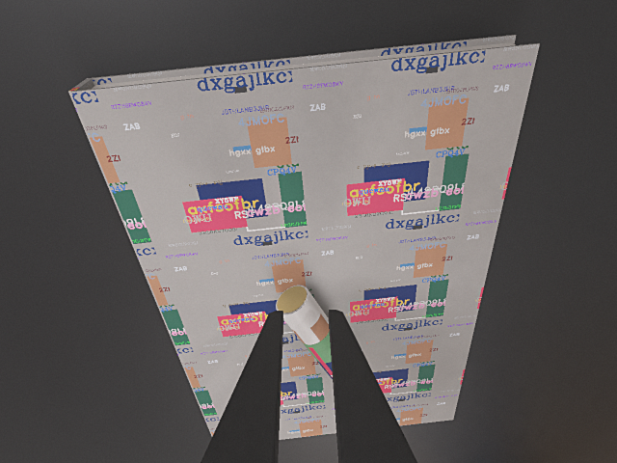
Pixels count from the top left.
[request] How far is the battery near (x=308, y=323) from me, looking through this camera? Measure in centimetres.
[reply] about 15.4 centimetres
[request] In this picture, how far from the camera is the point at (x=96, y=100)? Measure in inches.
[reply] about 4.5 inches
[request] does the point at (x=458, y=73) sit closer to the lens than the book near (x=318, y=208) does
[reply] yes
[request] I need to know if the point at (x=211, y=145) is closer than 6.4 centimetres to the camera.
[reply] no
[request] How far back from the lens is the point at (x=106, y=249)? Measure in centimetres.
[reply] about 16.3 centimetres
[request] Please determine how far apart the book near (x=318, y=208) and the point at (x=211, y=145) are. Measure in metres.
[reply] about 0.042 metres
